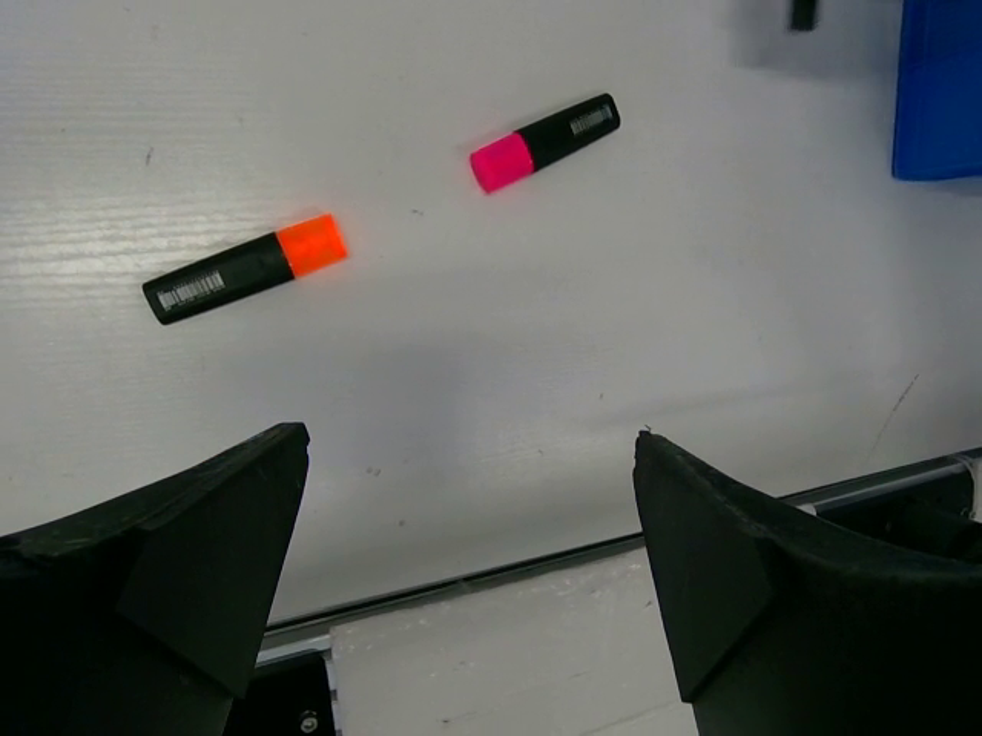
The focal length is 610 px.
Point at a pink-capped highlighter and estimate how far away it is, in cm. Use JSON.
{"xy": [560, 134], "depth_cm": 37.1}
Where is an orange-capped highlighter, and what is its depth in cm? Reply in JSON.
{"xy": [273, 259], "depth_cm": 32.2}
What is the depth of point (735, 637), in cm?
8.5
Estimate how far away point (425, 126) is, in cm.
35.5
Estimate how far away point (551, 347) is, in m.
0.406
